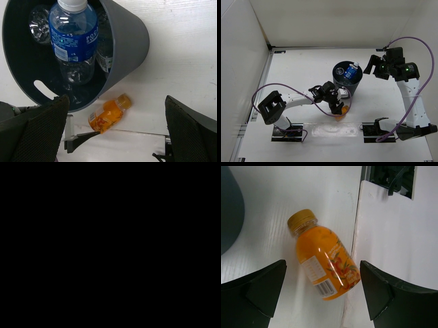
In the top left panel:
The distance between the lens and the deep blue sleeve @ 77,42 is 8 inches.
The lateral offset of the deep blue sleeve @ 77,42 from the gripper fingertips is 2 inches left.
